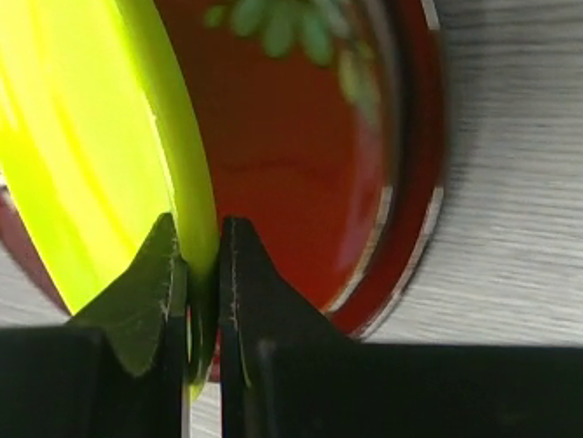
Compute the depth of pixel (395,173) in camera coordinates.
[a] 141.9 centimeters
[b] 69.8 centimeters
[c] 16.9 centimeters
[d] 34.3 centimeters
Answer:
c
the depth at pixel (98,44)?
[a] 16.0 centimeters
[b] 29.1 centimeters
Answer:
a
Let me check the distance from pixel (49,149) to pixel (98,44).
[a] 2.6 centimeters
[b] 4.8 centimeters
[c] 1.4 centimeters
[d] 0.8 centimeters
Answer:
b
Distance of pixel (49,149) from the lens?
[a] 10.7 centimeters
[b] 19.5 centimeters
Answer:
b
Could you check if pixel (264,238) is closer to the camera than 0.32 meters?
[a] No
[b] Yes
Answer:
b
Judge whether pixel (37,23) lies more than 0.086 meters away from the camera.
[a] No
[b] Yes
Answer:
b
